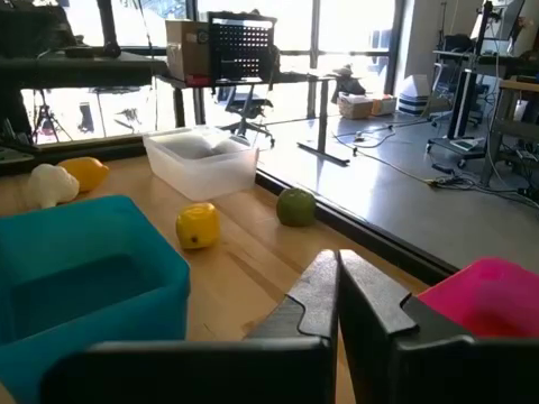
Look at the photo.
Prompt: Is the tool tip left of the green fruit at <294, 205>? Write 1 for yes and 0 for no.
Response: 0

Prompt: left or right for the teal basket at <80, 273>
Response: Left.

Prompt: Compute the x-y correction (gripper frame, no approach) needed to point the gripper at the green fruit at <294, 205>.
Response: 1.1 inches left / 4.4 inches down.

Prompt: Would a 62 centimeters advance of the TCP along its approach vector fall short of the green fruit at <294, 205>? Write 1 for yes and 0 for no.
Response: 0

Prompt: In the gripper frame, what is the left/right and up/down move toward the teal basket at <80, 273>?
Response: 9.4 inches left / 5.4 inches down.

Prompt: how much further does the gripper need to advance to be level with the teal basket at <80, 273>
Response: 8.5 inches.

